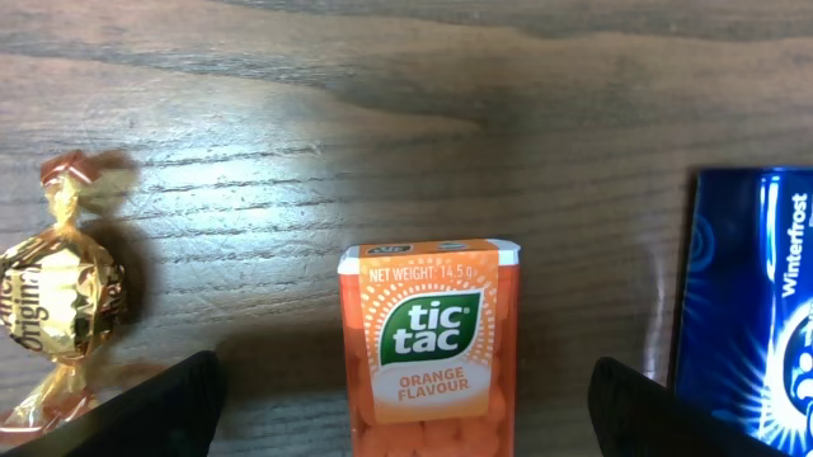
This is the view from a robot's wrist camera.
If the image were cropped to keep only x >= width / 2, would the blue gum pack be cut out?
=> no
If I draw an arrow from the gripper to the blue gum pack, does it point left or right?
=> right
